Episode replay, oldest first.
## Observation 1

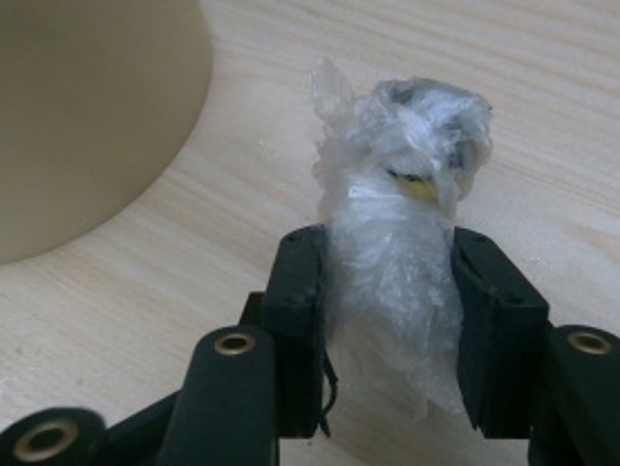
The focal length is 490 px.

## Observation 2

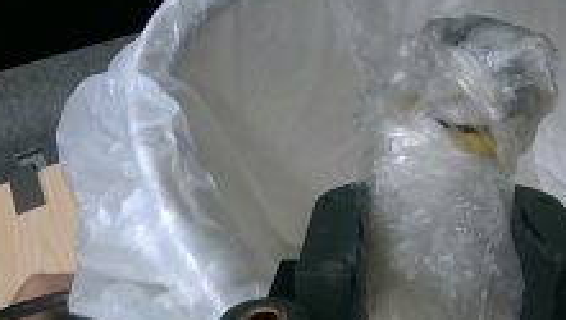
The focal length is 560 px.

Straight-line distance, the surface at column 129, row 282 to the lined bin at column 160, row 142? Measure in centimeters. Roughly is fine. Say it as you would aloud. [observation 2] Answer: four centimetres
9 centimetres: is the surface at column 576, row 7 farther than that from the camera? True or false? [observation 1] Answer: true
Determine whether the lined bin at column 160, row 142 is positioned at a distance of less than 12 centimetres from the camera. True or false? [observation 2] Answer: false
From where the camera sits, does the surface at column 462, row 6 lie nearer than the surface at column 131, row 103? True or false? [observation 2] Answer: false
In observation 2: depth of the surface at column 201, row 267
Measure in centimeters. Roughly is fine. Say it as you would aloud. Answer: fifteen centimetres
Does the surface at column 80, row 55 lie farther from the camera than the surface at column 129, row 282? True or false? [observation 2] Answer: true
